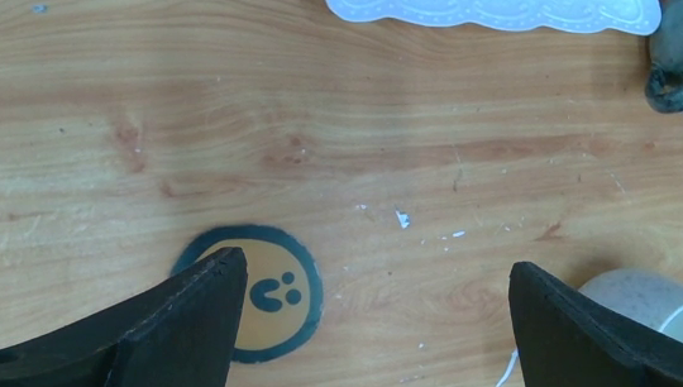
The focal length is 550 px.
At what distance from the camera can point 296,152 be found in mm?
331

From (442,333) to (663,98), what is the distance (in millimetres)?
214

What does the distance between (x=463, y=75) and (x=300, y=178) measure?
0.423ft

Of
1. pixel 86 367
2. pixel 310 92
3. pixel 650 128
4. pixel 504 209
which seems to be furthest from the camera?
pixel 650 128

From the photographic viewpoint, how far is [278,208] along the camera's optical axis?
0.331 meters

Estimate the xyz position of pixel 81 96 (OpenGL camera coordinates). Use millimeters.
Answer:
(-137, 51, -298)

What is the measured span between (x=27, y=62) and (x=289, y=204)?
0.509ft

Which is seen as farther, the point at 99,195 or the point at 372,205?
the point at 372,205

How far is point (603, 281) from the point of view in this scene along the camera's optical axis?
1.188ft

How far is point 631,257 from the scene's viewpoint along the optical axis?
0.407 meters

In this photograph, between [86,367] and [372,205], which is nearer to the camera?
[86,367]

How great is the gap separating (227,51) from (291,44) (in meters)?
0.038

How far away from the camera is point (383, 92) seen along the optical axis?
0.344 meters

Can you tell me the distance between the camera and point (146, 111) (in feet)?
1.009

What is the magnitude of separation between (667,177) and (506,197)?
0.489 ft

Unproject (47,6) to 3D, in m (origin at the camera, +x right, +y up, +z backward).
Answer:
(-0.151, 0.096, -0.291)

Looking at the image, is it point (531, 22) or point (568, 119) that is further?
point (568, 119)

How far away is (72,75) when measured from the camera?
29.7 cm

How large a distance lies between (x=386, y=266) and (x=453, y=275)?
49 millimetres

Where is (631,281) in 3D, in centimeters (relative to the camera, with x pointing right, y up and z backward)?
(19.4, -5.9, -35.0)

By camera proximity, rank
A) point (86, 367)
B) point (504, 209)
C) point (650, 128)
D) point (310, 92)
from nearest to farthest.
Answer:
1. point (86, 367)
2. point (310, 92)
3. point (504, 209)
4. point (650, 128)

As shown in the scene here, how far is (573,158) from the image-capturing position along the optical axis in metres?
0.386

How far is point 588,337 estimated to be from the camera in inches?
3.50
